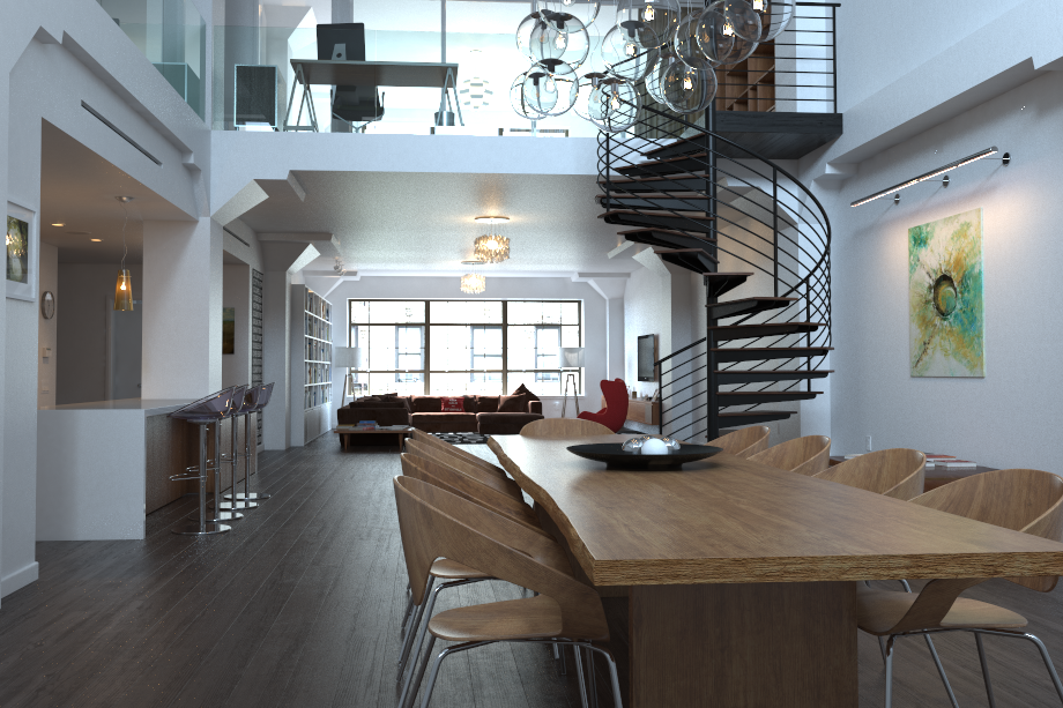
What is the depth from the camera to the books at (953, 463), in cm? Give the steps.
Edge pixels: (934, 463), (977, 465)
Real size across the view ≈ 29.1 cm
Size in pixels = √((977 − 934)² + (465 − 463)²) = 43 px
Focal length ≈ 1020 px
Depth = focal length × real size / size in pixels = 1020 × 29.1 / 43 = 690.3 cm
